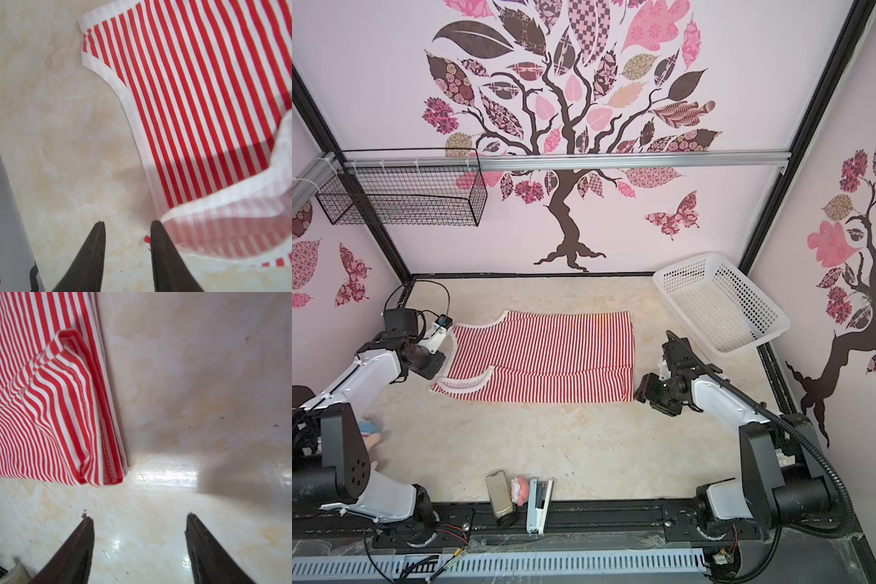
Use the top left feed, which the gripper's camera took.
Query: left or right for the raised white-trimmed strap at [244, 192]
Result: Right.
Query: Is the gripper going to be short of the raised white-trimmed strap at [244, 192] even after moving 3 cm in the direction it points? (yes/no)
Result: Yes.
